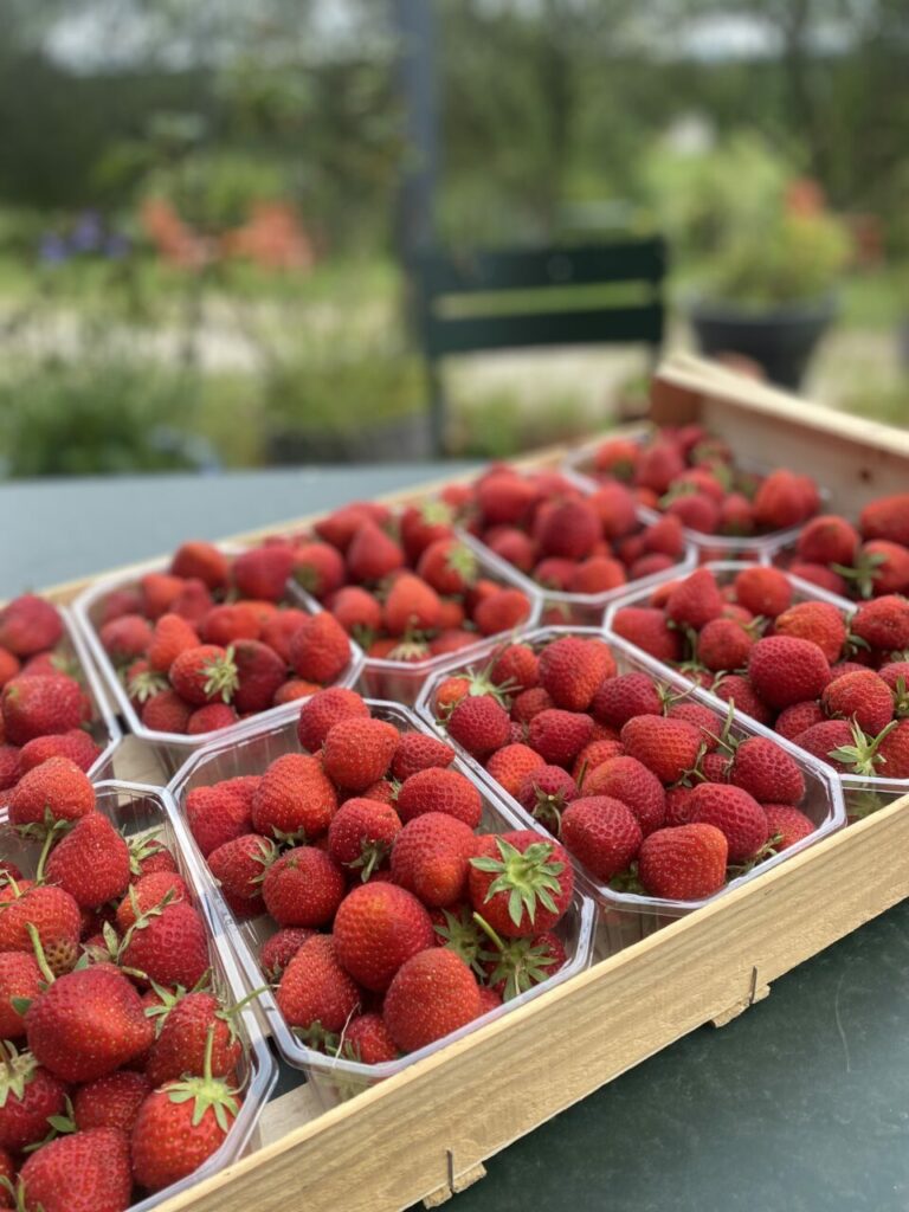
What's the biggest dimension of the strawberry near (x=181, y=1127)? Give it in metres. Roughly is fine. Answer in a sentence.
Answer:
I make the strawberry near (x=181, y=1127) about 0.04 m.
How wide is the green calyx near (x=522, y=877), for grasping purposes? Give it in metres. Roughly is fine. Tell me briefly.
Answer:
Roughly 0.03 m.
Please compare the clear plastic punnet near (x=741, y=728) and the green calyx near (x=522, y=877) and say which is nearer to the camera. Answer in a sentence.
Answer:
The green calyx is the nearer one.
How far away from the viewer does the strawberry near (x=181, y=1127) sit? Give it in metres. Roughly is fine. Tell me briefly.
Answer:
Depth: 0.49 m.
